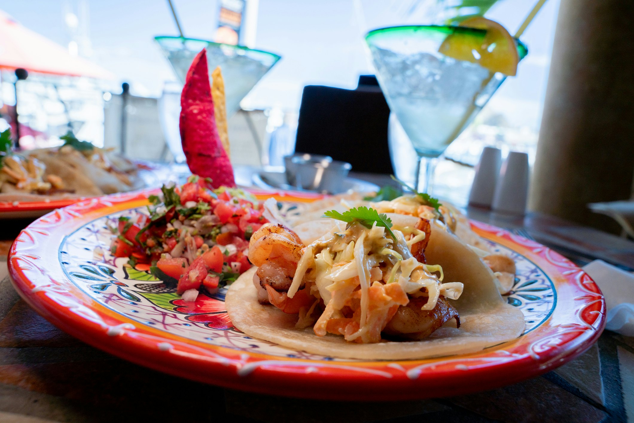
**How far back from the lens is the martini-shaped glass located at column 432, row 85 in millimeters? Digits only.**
377

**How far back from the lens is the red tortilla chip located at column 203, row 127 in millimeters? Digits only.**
342

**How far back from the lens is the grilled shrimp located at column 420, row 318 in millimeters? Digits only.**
206

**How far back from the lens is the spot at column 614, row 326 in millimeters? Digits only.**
253

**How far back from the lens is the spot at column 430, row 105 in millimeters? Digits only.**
389

